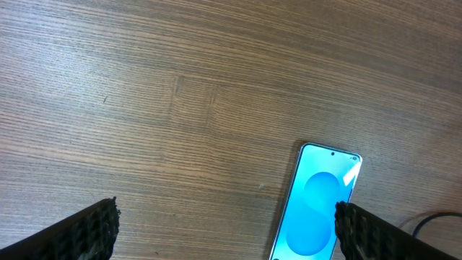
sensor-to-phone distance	24.6 centimeters
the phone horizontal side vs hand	right
